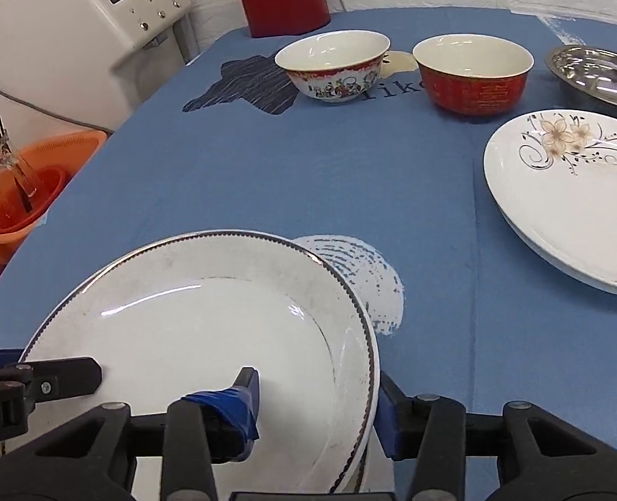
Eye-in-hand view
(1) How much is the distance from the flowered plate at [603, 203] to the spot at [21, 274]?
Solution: Just about 490 millimeters.
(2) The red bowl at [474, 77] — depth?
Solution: About 289 millimeters from the camera.
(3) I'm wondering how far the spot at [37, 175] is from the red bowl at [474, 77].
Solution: ~753 millimeters
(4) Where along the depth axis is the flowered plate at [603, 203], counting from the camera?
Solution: Depth: 241 millimeters.
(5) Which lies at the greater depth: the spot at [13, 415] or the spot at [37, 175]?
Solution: That's the spot at [37, 175].
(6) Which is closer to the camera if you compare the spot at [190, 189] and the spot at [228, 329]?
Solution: Should be the spot at [228, 329].
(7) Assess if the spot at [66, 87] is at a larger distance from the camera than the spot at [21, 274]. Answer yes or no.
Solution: yes
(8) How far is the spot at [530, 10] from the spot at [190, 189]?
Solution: I get 644 millimeters.
